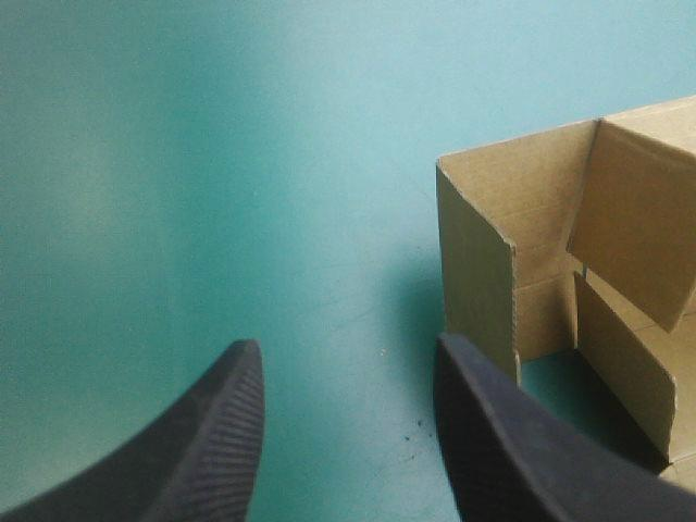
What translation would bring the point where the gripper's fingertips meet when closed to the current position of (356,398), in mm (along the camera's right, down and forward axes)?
(8, 89, 275)

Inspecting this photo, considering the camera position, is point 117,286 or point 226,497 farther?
point 117,286

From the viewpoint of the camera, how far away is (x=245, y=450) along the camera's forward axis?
10.1 cm

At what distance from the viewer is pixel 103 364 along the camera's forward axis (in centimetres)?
39.9

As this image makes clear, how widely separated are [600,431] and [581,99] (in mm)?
284

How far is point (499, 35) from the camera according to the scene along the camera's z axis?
0.51m

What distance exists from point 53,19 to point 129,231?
0.23 metres

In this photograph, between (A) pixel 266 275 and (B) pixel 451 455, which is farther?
(A) pixel 266 275

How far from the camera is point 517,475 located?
0.07 metres

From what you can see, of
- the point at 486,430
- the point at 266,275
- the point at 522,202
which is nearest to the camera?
the point at 486,430

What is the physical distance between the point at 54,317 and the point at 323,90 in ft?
0.94

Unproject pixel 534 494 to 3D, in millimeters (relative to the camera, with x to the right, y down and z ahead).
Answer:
(22, 30, 63)

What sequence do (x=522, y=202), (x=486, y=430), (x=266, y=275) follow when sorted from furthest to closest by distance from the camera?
1. (x=266, y=275)
2. (x=522, y=202)
3. (x=486, y=430)

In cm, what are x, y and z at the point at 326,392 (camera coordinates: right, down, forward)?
(-1.2, 11.6, 39.6)

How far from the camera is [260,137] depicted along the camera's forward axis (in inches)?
18.47

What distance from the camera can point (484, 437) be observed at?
0.08m

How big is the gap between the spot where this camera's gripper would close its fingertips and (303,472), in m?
0.29

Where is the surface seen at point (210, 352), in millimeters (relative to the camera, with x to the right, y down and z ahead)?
(-99, 89, 403)

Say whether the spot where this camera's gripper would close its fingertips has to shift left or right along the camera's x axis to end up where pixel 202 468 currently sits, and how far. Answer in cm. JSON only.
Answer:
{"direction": "left", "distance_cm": 2.1}

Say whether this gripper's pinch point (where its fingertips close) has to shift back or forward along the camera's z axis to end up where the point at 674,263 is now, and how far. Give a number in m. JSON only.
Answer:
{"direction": "forward", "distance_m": 0.161}

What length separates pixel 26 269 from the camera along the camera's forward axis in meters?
0.42

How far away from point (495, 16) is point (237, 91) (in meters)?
0.26

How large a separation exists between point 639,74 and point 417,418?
1.227ft

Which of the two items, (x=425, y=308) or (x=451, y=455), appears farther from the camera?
(x=425, y=308)

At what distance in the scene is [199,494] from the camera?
7.4 centimetres

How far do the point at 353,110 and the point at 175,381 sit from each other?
27.0 cm

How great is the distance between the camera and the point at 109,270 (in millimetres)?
423
